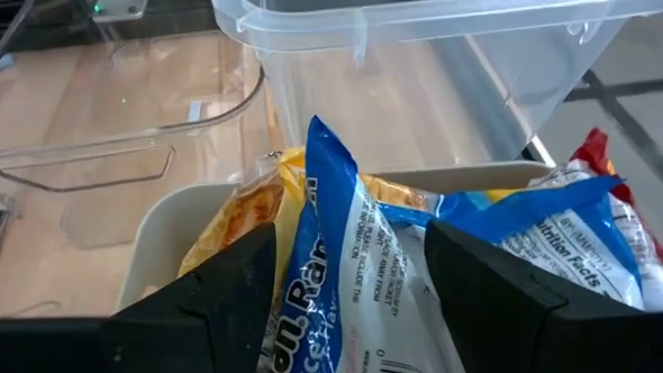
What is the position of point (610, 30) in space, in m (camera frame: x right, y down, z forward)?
(0.108, -0.060, 0.141)

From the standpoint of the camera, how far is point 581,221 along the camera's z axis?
0.12 m

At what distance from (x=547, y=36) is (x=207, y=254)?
158mm

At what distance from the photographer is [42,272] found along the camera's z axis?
0.23m

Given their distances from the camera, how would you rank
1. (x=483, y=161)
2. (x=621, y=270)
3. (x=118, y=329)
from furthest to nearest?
1. (x=483, y=161)
2. (x=621, y=270)
3. (x=118, y=329)

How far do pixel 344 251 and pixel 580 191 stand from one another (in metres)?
0.09

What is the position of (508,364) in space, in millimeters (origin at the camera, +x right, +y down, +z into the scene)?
(33, 33, 69)

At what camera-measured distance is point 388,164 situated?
0.885 ft

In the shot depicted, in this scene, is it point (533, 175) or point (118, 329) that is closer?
point (118, 329)

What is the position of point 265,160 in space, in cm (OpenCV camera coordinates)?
(-2.4, -1.0, 13.5)

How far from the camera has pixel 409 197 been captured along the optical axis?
0.13 m

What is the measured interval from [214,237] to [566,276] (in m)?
0.12

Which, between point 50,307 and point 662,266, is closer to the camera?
point 662,266

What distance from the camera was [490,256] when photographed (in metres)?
0.08

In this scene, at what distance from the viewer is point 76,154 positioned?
0.505 ft

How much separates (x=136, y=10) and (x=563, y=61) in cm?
37.2

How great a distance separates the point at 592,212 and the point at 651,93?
6.146ft

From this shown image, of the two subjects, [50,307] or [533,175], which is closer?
[533,175]

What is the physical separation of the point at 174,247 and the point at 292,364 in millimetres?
90

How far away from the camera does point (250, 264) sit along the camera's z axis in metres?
0.08

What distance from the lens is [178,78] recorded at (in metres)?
0.33

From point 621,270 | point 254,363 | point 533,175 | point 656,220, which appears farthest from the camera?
point 656,220

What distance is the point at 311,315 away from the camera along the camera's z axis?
0.10 meters
